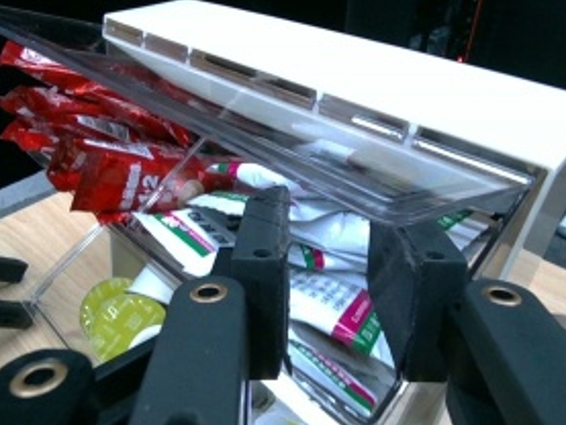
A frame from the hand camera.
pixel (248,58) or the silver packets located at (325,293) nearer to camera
the silver packets located at (325,293)

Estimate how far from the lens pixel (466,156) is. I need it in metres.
~0.147 m

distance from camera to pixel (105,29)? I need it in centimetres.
~27.0 cm

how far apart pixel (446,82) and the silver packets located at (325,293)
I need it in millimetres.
~101 mm

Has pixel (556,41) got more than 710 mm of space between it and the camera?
yep

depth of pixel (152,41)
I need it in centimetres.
~24.8 cm

